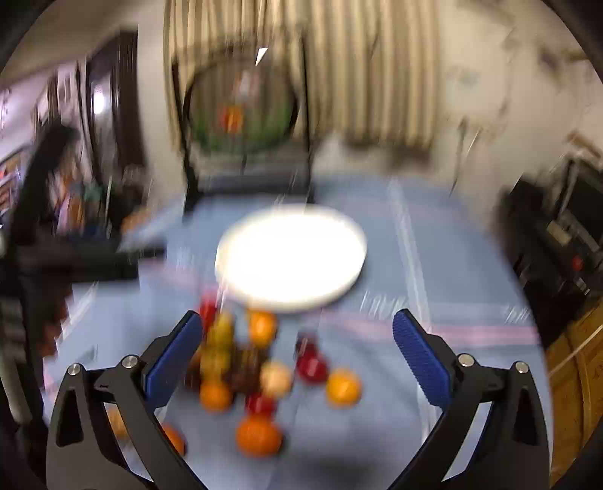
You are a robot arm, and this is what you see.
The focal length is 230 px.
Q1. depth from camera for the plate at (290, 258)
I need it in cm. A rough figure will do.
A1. 42 centimetres

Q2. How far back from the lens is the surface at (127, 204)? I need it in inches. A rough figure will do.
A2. 53 inches

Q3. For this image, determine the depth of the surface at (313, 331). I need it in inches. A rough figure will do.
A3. 12 inches

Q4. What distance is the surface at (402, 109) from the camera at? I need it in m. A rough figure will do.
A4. 0.78 metres

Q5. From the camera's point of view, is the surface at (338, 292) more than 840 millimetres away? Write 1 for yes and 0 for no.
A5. 0

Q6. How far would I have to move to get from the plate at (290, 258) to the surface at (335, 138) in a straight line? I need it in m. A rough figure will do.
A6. 0.88 metres

